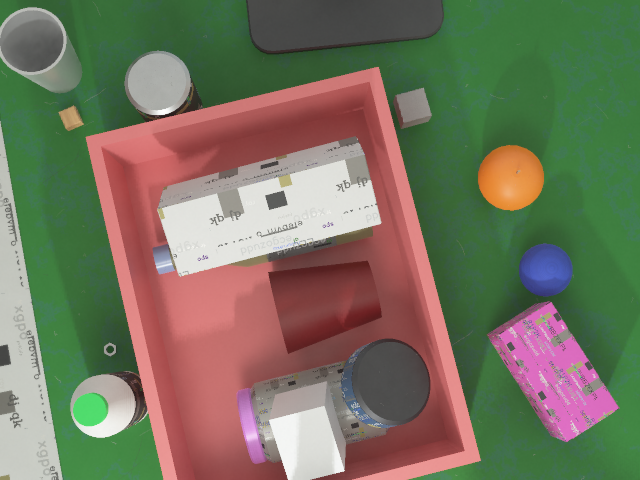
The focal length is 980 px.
Q: Between the spot at pixel [564, 451] and the block near [308, 432], what's closest to the camera?
A: block near [308, 432]
Q: How far does the spot at pixel [79, 311] lie from the point of view of this shot (inches)? Number only.
A: 42.4
Q: I'd like the distance from the camera to the can near [385, 383]. I need it in inches. Number only.
A: 37.5
Q: So how far away from us is the ball near [545, 270] in this picture (inches)? Number only.
A: 40.6
Q: Guess how far the spot at pixel [290, 418] is from the lens. I need it in inches. Number only.
A: 36.4
Q: Please report the distance between the lens and the box near [553, 371]. I need it in inches. Number only.
A: 39.6
